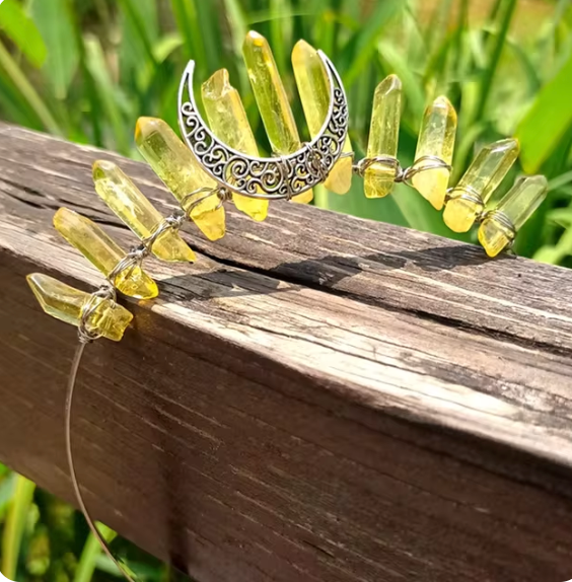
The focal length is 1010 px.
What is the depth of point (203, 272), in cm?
23.3
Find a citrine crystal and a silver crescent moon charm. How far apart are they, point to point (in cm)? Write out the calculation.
Citrine crystal: pixel (271, 99), depth ≈ 24.7 cm
Silver crescent moon charm: pixel (266, 168), depth ≈ 23.9 cm
Offset in the image plane ≈ 1.8 cm
Depth offset = 24.7 − 23.9 = 0.8 cm
Distance = √(offset in the image plane² + depth offset²) = √(1.8² + 0.8²) = 2.0 cm
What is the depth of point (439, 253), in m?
0.244
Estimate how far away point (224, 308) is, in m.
0.216
